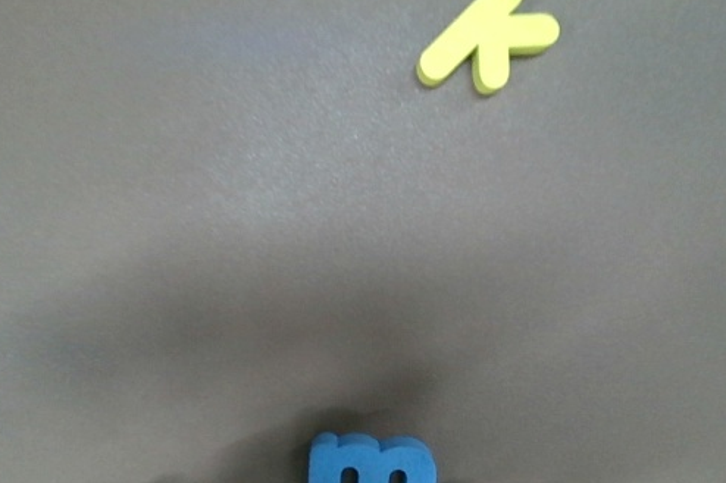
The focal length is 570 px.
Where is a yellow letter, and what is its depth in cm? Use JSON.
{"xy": [488, 35], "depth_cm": 14.1}
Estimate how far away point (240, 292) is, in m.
0.157
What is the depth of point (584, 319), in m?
0.161
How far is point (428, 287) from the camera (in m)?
0.159
